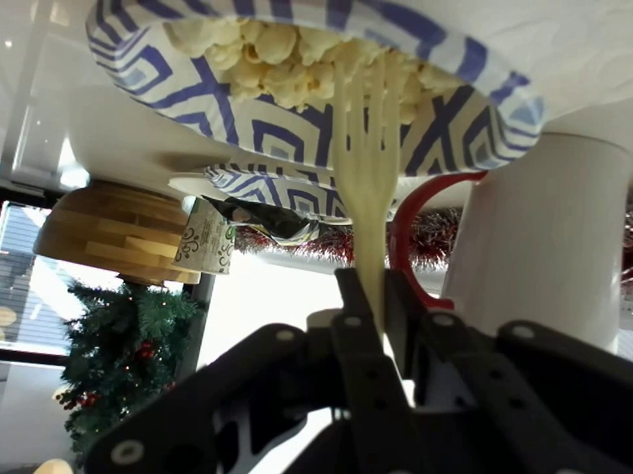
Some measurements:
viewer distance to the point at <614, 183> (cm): 24.1
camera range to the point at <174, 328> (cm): 139.1
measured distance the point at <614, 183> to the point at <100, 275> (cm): 148.8
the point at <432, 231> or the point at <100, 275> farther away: point at <100, 275>
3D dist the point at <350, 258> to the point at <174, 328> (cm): 86.6
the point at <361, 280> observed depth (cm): 15.7
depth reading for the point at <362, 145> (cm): 17.5
